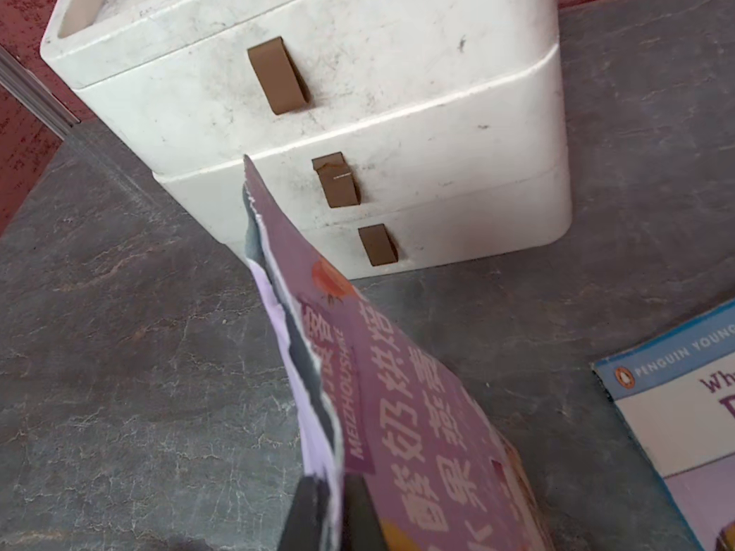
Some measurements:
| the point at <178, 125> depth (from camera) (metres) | 0.27 |
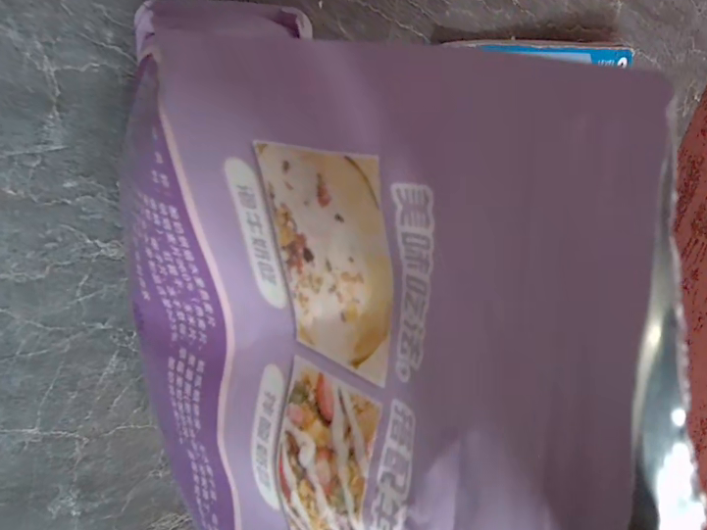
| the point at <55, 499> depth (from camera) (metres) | 0.31 |
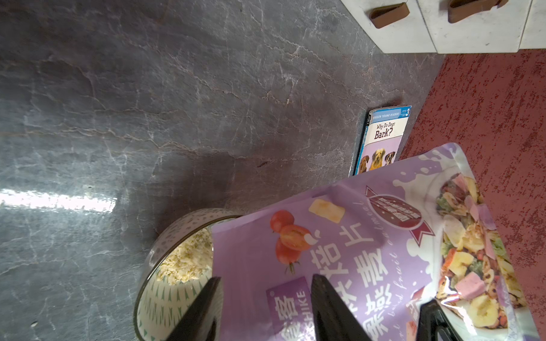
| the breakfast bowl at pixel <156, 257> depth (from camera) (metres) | 0.13 |
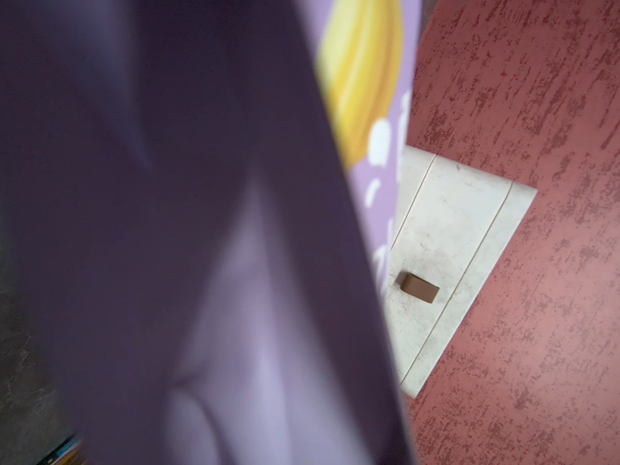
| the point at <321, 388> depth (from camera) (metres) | 0.08 |
